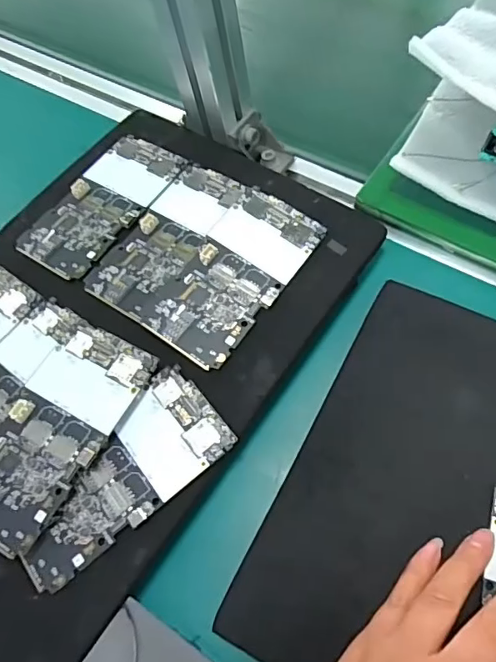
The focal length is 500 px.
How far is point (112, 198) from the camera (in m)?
0.373
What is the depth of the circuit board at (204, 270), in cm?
34.8
